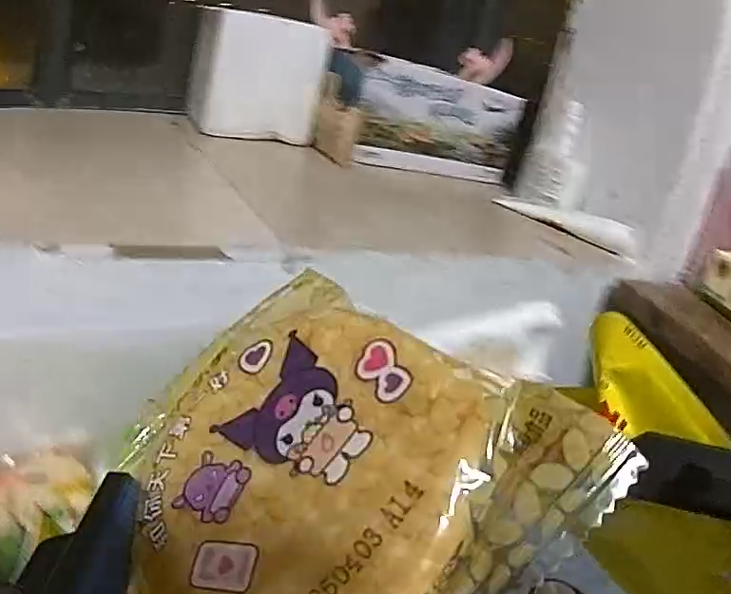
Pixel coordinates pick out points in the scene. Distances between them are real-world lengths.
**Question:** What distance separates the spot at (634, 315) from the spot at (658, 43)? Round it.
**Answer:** around 15 in

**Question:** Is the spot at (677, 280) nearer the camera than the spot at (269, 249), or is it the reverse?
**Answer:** the spot at (269, 249)

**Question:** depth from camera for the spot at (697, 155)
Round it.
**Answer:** around 27 in

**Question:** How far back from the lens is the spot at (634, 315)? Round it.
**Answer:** around 27 in

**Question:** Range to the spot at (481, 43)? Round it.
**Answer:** around 41 in

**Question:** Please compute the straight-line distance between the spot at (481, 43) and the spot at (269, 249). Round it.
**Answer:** around 31 in

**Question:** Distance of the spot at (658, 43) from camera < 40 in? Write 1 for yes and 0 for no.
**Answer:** 1

